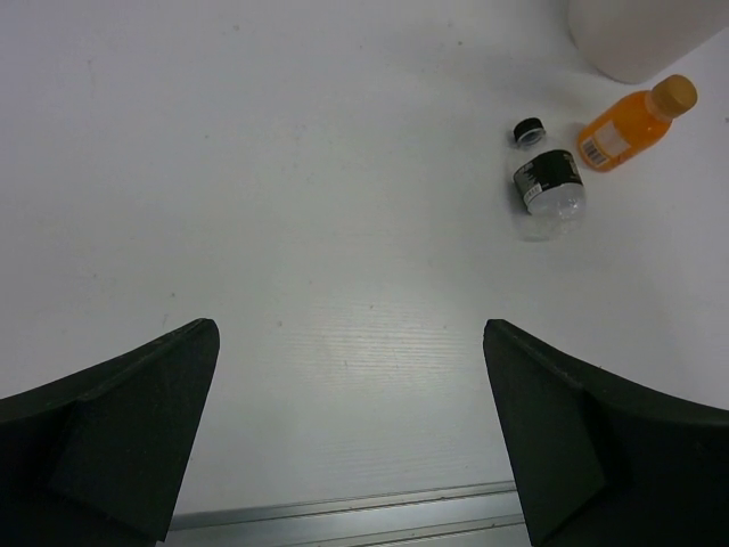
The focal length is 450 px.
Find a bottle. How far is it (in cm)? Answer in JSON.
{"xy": [636, 122], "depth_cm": 46.5}
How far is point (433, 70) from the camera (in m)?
0.502
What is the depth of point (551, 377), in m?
0.096
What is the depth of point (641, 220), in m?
0.531
